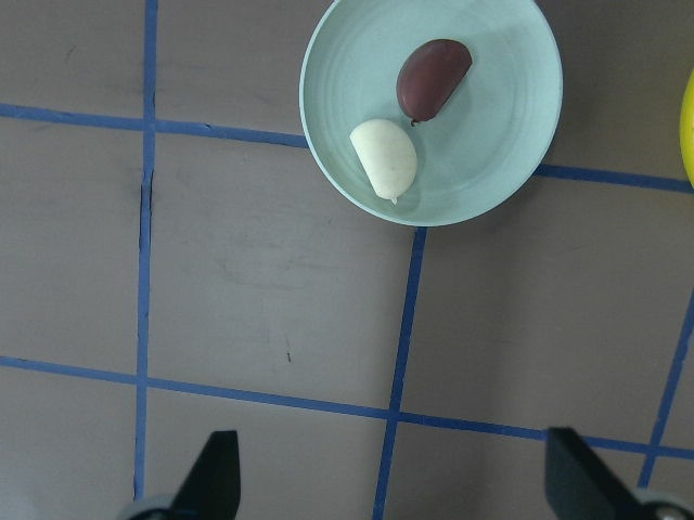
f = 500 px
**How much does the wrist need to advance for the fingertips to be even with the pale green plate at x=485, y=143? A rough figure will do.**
26 centimeters.

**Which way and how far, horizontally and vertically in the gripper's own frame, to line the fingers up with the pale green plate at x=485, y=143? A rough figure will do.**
10 centimeters right, then 13 centimeters up.

